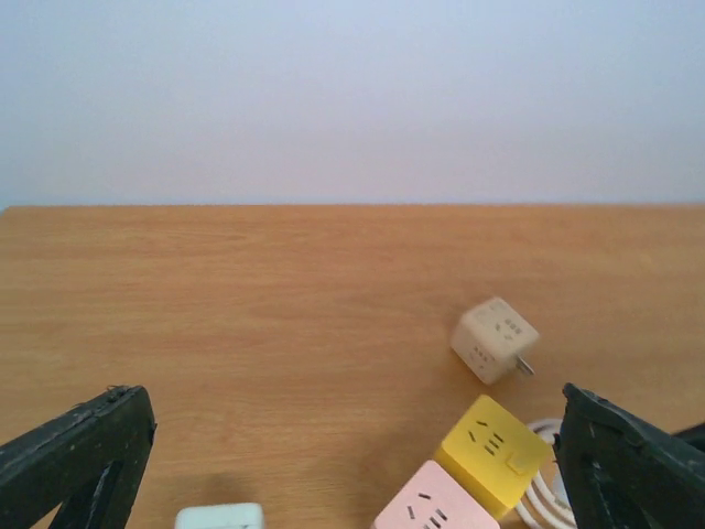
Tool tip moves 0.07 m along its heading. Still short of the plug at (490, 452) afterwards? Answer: Yes
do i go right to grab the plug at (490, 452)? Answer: Yes
